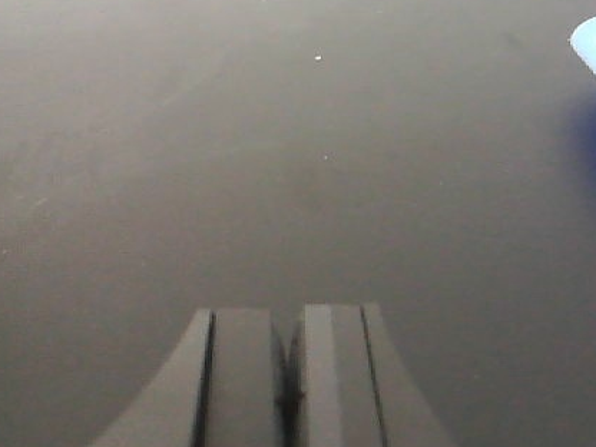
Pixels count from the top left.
Q1. Tell me the distance between the camera and the point at 205,424. Answer in centimetres. Reply in plain English.
A1. It's roughly 8.8 centimetres from the lens.

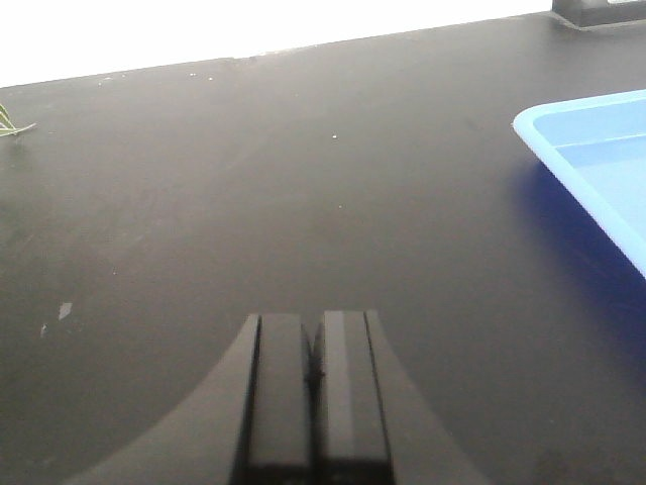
Q2. Tell me the distance between the camera and the point at 398,243. Answer in centimetres. Reply in plain English.
A2. It's roughly 33.9 centimetres from the lens.

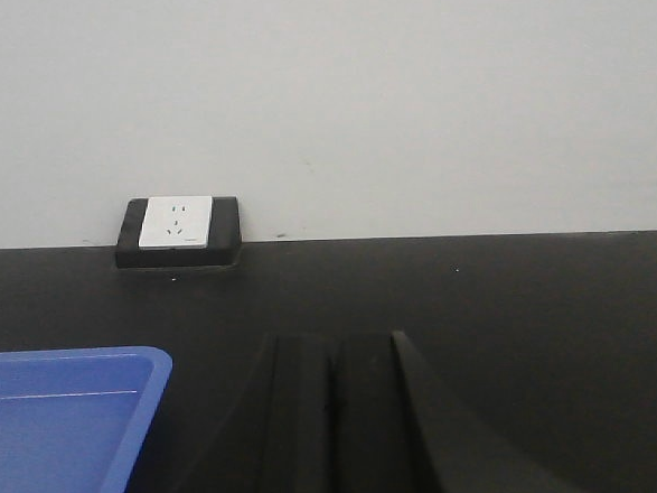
Q3. Tell me the distance between the camera and the point at 263,113. Answer in centimetres. Reply in plain English.
A3. It's roughly 74.1 centimetres from the lens.

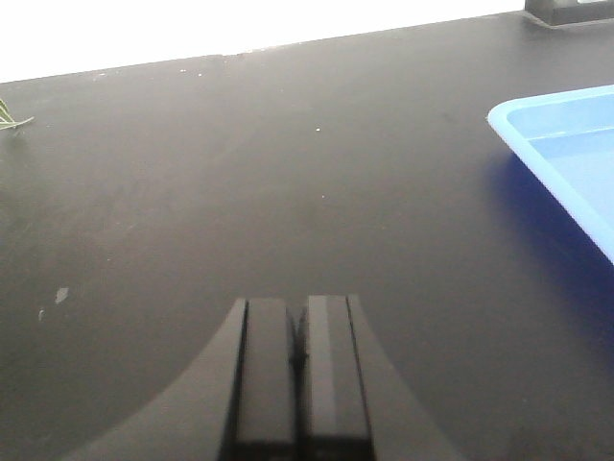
Q4. Tell me the distance between the camera and the point at 592,300. Answer in centimetres. Reply in plain English.
A4. It's roughly 26.4 centimetres from the lens.

